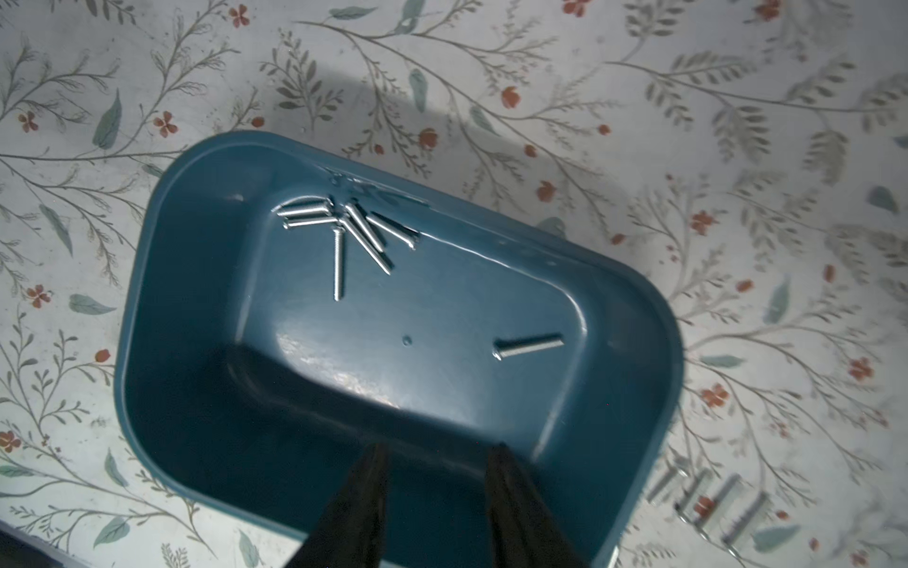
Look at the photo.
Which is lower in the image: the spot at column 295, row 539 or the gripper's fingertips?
the spot at column 295, row 539
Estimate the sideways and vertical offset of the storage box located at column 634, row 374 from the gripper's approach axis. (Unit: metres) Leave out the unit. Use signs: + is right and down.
+0.102, +0.030
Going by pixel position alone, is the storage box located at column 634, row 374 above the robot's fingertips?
yes
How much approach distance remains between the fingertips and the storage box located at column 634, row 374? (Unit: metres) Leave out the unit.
0.068
